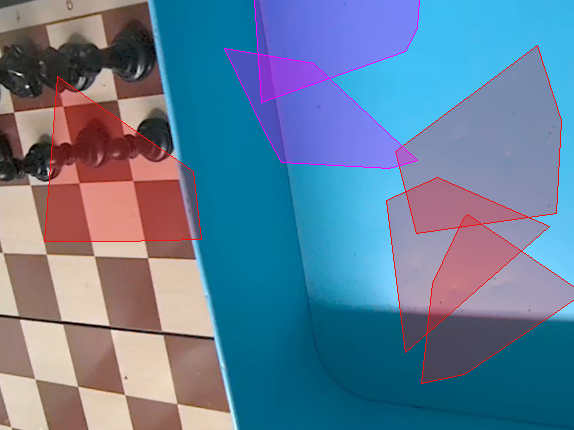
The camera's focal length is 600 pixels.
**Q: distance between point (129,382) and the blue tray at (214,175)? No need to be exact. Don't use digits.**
Fourteen centimetres

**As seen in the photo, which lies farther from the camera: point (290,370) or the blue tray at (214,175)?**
Point (290,370)

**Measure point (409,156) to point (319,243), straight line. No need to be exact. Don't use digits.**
Five centimetres

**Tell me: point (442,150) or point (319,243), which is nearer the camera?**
Point (442,150)

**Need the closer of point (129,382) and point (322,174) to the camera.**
Point (322,174)

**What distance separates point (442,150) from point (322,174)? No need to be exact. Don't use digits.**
Five centimetres

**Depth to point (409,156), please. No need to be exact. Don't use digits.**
Twenty centimetres

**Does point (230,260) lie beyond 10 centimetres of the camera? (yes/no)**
Yes

